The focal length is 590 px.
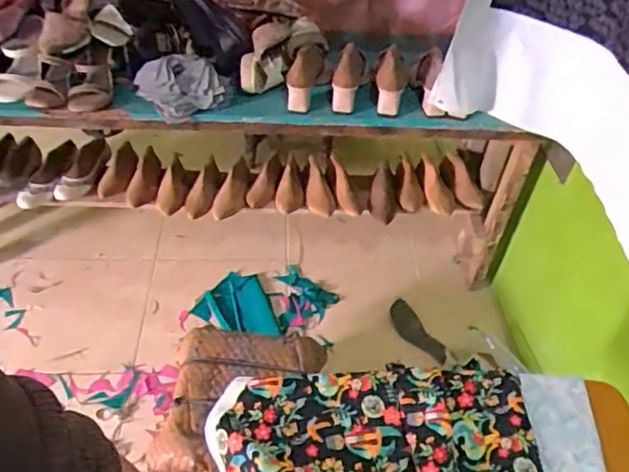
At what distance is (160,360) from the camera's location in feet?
5.007

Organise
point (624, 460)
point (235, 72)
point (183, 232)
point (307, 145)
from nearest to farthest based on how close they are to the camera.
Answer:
point (624, 460) < point (235, 72) < point (183, 232) < point (307, 145)

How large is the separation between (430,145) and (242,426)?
4.761 feet

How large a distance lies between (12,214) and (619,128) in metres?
1.672

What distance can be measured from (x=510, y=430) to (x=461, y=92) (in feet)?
2.691

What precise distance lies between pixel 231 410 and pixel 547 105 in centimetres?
100.1

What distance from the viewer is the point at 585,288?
1.628m

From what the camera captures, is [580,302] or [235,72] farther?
[580,302]

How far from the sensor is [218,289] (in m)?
1.672

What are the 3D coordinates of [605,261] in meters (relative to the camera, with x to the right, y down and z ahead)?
(0.776, 0.068, 1.562)

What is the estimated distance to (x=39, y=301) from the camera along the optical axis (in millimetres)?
1590

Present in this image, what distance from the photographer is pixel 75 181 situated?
5.053 ft

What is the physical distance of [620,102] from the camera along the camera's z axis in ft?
4.083

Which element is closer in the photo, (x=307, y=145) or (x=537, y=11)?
(x=537, y=11)

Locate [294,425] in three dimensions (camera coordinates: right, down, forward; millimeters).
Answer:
(-23, 215, 661)

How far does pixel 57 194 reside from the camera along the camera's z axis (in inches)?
60.75

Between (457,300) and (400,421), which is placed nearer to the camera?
(400,421)

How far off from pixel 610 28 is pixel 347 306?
3.065 ft

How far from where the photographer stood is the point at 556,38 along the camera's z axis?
122.8 cm

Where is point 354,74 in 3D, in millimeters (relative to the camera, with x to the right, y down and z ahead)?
(87, -354, 1279)

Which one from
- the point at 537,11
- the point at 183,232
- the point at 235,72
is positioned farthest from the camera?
the point at 183,232

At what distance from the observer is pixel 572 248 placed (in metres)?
1.574

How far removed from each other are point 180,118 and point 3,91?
0.386 metres
